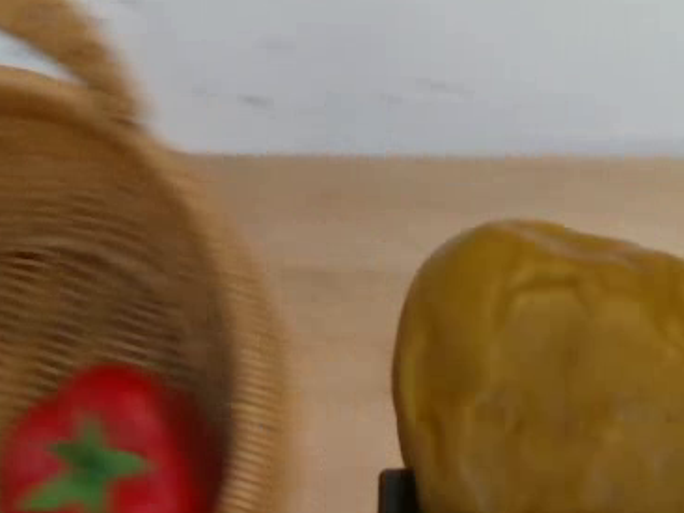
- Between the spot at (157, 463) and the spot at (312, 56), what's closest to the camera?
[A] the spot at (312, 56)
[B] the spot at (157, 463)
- [B]
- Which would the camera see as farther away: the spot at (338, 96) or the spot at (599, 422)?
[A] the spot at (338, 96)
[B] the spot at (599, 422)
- [A]
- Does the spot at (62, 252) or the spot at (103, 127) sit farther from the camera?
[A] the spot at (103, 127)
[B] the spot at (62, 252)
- [B]
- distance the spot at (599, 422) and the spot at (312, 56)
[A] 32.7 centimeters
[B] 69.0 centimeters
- [A]
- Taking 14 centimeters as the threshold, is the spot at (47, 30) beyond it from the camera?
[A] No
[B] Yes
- [B]
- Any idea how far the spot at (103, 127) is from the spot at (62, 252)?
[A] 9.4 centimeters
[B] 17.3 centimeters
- [A]
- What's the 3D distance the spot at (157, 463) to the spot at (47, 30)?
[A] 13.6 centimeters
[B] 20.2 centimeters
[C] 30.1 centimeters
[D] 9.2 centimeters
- [A]
